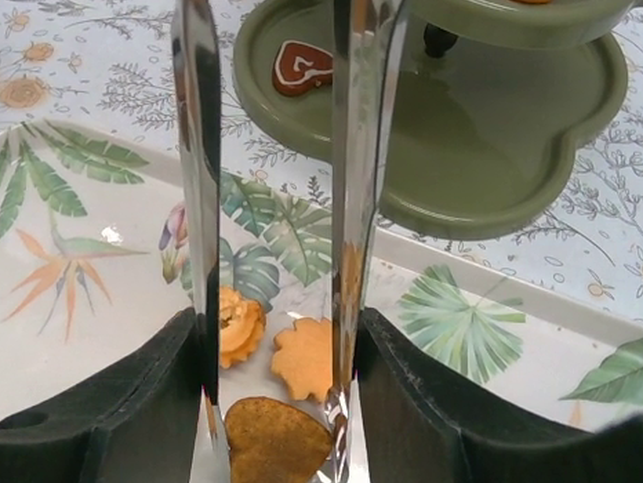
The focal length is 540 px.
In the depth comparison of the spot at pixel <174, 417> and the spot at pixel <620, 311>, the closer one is the spot at pixel <174, 417>.
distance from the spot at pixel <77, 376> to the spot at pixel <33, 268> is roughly 0.071 m
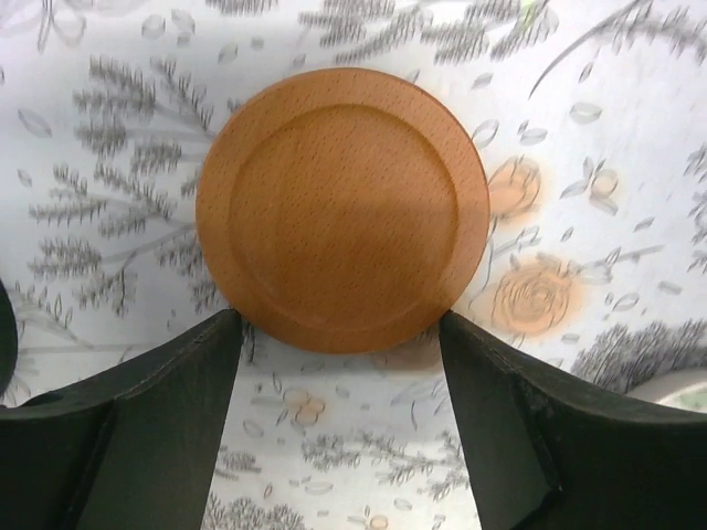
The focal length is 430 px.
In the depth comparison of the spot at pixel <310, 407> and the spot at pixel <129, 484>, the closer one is the spot at pixel <129, 484>.
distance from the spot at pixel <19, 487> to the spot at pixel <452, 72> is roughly 0.132 m
